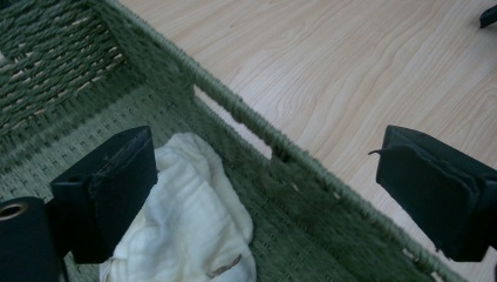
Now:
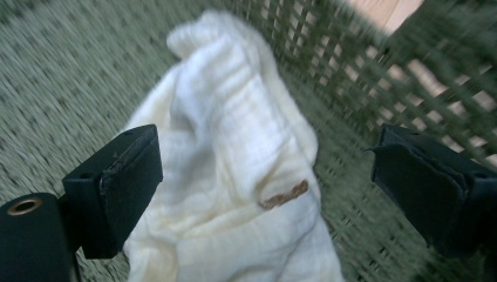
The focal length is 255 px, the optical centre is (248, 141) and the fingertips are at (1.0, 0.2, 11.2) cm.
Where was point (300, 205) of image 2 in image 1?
[233, 273]
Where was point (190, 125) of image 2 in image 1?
[157, 224]
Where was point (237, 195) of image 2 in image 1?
[192, 269]
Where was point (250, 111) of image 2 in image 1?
[200, 207]
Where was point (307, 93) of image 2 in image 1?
[247, 185]
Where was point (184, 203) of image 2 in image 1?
[155, 278]
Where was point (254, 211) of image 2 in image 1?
[203, 280]
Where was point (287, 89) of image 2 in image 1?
[232, 185]
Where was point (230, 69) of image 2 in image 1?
[185, 181]
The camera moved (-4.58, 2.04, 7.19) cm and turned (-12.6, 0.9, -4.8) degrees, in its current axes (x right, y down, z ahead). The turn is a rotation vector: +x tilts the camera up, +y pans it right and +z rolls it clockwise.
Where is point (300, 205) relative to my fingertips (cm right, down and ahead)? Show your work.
Match in image 1: (233, 273)
Lens distortion: small
Corrected for the turn = (233, 273) rotated by (12.6, -0.9, 4.8) degrees = (222, 207)
Parallax in x = 222 - 300 = -78 px
Pixels from centre = 222 - 248 = -26 px
Depth = (focal length * move right - pixels from centre * move ahead) / parallax = (255 * (-4.58) - (-26) * 7.19) / (-78) = (-1167.9 - (-186.94)) / (-78) = -980.96 / (-78) = 12.6 cm
Right of the camera = (x - centre x) * depth / focal length = (300 - 248) * 12.6 / 255 = 2.6 cm
Down from the camera = (y - centre y) * depth / focal length = (205 - 141) * 12.6 / 255 = 3.2 cm
From the fingertips = (right, down, depth) - fingertips = (2.6, 3.2, 12.6) - (1.0, 0.2, 11.2) = (1.6, 3.0, 1.4) cm
Would the fingertips close on that exact spot? no
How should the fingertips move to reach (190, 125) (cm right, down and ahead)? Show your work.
Match in image 1: (157, 224)
Lens distortion: small
Corrected for the turn = (157, 224) rotated by (12.6, -0.9, 4.8) degrees = (152, 158)
Parallax in x = 152 - 190 = -38 px
Pixels from centre = 152 - 248 = -96 px
Depth = (focal length * move right - pixels from centre * move ahead) / parallax = (255 * (-4.58) - (-96) * 7.19) / (-38) = (-1167.9 - (-690.24)) / (-38) = -477.66 / (-38) = 12.6 cm
Right of the camera = (x - centre x) * depth / focal length = (190 - 248) * 12.6 / 255 = -2.9 cm
Down from the camera = (y - centre y) * depth / focal length = (125 - 141) * 12.6 / 255 = -0.8 cm
From the fingertips = (right, down, depth) - fingertips = (-2.9, -0.8, 12.6) - (1.0, 0.2, 11.2) = (-3.9, -1.0, 1.4) cm
Would the fingertips close on that exact spot? no
